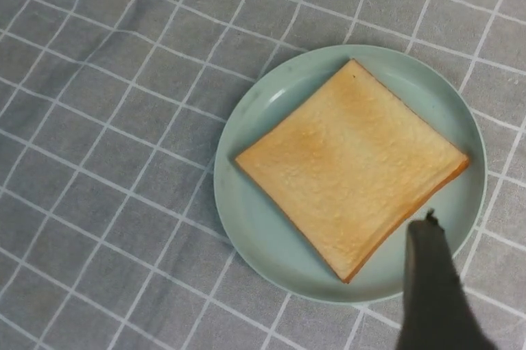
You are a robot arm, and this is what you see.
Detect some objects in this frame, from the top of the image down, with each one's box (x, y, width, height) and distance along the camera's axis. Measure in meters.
light green plate: [215, 45, 272, 258], 0.432 m
toasted bread slice: [235, 60, 234, 223], 0.415 m

